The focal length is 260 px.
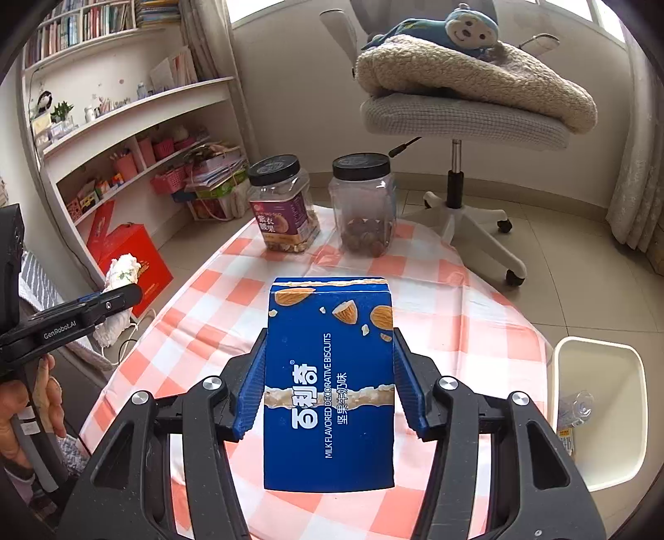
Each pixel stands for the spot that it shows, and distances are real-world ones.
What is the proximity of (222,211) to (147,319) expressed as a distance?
0.697 metres

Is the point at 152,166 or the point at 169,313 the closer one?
the point at 169,313

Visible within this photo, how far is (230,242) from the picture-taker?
0.567 meters

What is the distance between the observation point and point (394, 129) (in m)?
0.389

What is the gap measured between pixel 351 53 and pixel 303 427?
84.6 cm

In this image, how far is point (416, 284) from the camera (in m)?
0.370

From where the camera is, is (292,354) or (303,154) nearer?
(292,354)

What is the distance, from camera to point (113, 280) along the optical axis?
165 mm

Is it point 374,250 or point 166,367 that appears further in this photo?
point 374,250

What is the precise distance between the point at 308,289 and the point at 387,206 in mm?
319

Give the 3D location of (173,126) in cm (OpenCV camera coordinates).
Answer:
(-84.4, -77.1, 101.0)

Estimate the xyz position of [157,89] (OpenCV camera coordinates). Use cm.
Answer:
(-95.4, -99.6, 87.6)

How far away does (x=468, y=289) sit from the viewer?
33.8 centimetres

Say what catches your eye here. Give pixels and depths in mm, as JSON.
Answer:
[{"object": "flat blue biscuit box", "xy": [330, 386], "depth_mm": 93}]

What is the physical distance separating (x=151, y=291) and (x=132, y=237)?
0.800ft

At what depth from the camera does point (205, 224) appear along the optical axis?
1.322 m

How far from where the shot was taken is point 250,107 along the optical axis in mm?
1130

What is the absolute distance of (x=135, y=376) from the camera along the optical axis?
30.6cm
